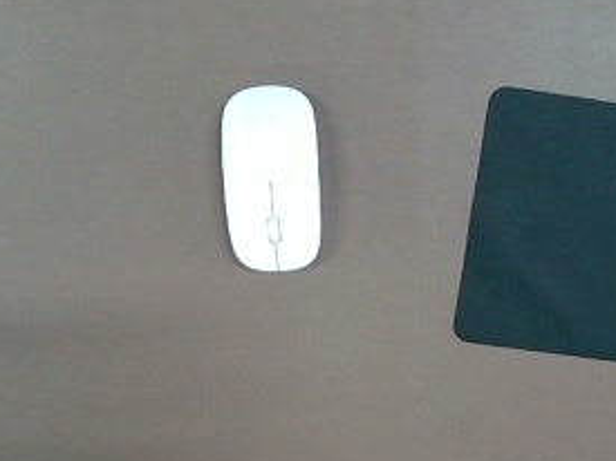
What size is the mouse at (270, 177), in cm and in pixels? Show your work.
Actual size ≈ 11.2 cm
Edges: (266, 85), (275, 268)
Size in pixels = √((275 - 266)² + (268 - 85)²) = 183 px
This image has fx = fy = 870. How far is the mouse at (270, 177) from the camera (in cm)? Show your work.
Distance = focal length × actual size / size in pixels = 870 × 11.2 / 183 = 53.2 cm
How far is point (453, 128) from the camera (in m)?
0.54
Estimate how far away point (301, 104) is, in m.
0.53
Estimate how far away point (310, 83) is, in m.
0.54
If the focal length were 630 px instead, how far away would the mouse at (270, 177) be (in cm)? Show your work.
Distance = focal length × actual size / size in pixels = 630 × 11.2 / 183 = 38.6 cm
